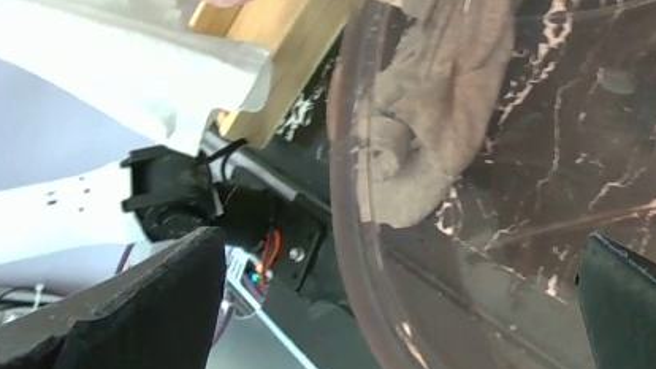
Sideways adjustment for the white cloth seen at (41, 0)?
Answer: Around 0.269m left.
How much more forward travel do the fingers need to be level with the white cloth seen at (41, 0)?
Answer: Around 0.309m forward.
